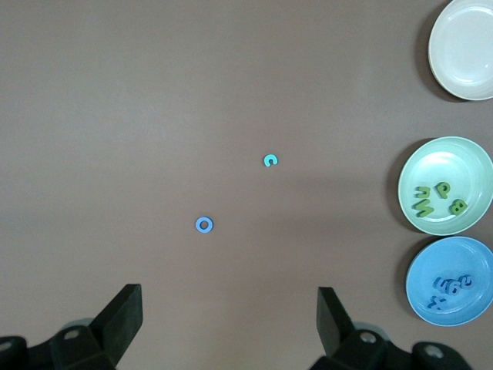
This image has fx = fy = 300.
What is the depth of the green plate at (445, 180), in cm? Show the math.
True span ≈ 19.7 cm
Edges: (445, 137), (445, 234)
Span in pixels = 234 − 137 = 97 px
Depth = focal length × true span ÷ span in pixels = 300 × 19.7 ÷ 97 = 60.9 cm
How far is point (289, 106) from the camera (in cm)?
57.9
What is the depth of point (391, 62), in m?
0.58
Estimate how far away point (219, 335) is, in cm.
63.6
